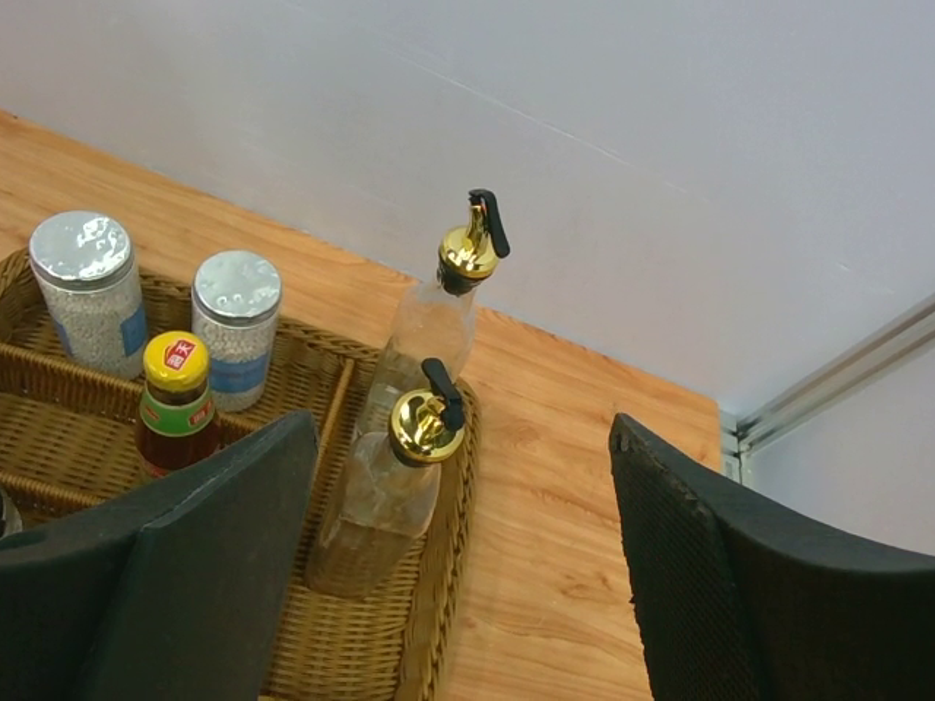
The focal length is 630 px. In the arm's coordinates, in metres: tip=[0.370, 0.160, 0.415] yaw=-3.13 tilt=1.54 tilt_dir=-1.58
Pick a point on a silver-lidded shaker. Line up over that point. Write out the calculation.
Silver-lidded shaker: pixel (84, 263)
Spot straight below the gripper: (279, 698)
Offset right in the picture ≈ -0.179 m
Offset up in the picture ≈ 0.208 m
Picture right, in the arm's axes = (cos(yaw), sin(yaw)) = (cos(-3.13), sin(-3.13)) = (-1.000, -0.012)
Picture up, in the arm's axes = (-sin(yaw), cos(yaw)) = (0.012, -1.000)
Move = offset right × picture right + offset up × picture up = -0.179 × (-1.000, -0.012) + 0.208 × (0.012, -1.000) = (0.181, -0.206) m
New position = tip + move = (0.370, 0.160) + (0.181, -0.206) = (0.551, -0.046) m
Length of the move = √(0.181² + (-0.206)²) = 0.274 m
Lined up already (within 0.02 m)? 0.274 ≥ 0.02, so no
